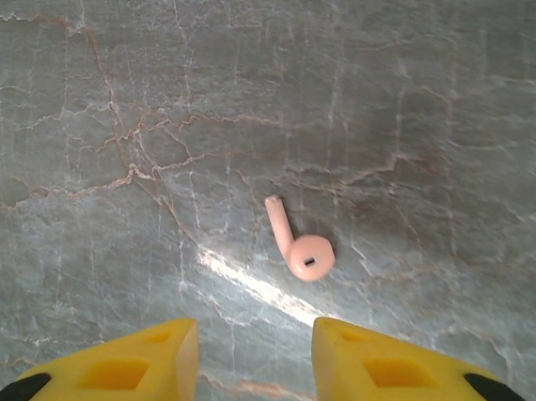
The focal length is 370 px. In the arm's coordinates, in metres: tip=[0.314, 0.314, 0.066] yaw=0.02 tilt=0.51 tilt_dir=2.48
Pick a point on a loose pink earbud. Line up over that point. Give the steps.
Loose pink earbud: at (300, 248)
Going straight down, the gripper lands at: (297, 284)
Gap right in the image ~ 0.001 m
Gap up in the image ~ 0.013 m
Image right, in the arm's axes = (cos(yaw), sin(yaw)) = (cos(0.02), sin(0.02)) = (1.000, 0.020)
Image up, in the arm's axes = (-sin(yaw), cos(yaw)) = (-0.020, 1.000)
Move = gap right * image right + gap up * image up = 0.001 * (1.000, 0.020) + 0.013 * (-0.020, 1.000) = (0.001, 0.013) m
Target = tip + move = (0.314, 0.314) + (0.001, 0.013) = (0.315, 0.327) m
Length of the move = sqrt(0.001**2 + 0.013**2) = 0.013 m
Lined up already (within 0.02 m)? 0.013 < 0.02, so yes
